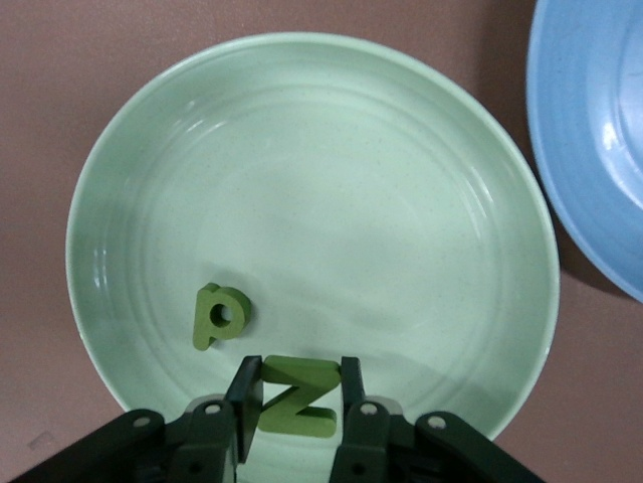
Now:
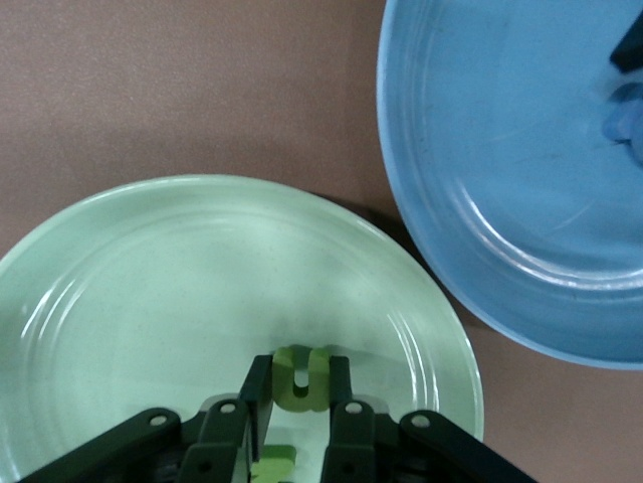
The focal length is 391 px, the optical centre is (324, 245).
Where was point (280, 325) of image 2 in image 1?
[369, 218]
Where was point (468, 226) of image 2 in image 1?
[584, 157]
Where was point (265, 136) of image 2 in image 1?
[403, 28]
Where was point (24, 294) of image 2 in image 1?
[153, 127]
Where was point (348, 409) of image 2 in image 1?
on the gripper
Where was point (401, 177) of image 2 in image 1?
[538, 81]
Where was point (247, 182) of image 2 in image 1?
[390, 53]
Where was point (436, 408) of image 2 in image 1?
[499, 334]
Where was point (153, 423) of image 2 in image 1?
on the gripper
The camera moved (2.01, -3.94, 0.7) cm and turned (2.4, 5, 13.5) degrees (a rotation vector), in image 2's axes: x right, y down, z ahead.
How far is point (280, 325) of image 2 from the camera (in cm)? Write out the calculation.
Same point in image 1: (369, 218)
Lens distortion: small
With the camera's turn undone = (369, 218) rotated by (-2.4, -5, -13.5) degrees = (329, 229)
Shift in y = 229 - 325 = -96 px
Pixels from centre = 229 - 245 = -16 px
Depth = (focal length * move down - pixels from centre * move ahead) / shift = (391 * (-3.94) - (-16) * 0.7) / (-96) = (-1540.54 - (-11.2)) / (-96) = -1529.34 / (-96) = 15.9 cm
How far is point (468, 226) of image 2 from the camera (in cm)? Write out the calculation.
Same point in image 1: (584, 157)
Lens distortion: small
With the camera's turn undone = (584, 157) rotated by (-2.4, -5, -13.5) degrees = (512, 127)
Shift in y = 127 - 226 = -99 px
Pixels from centre = 127 - 245 = -118 px
Depth = (focal length * move down - pixels from centre * move ahead) / shift = (391 * (-3.94) - (-118) * 0.7) / (-99) = (-1540.54 - (-82.6)) / (-99) = -1457.94 / (-99) = 14.7 cm
